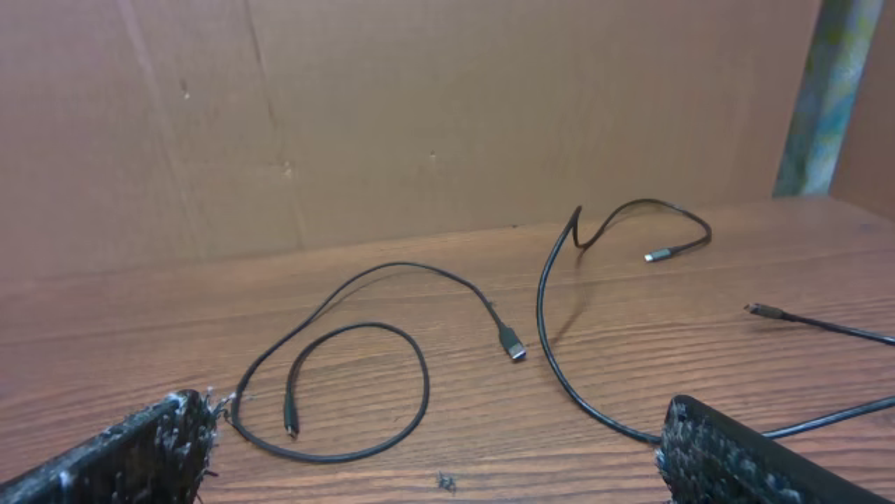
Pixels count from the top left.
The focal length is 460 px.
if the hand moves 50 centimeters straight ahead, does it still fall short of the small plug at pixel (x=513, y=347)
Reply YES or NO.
NO.
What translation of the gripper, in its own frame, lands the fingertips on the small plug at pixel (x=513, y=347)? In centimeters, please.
You'd move 5.8 centimeters to the right, 16.5 centimeters down and 24.6 centimeters forward.
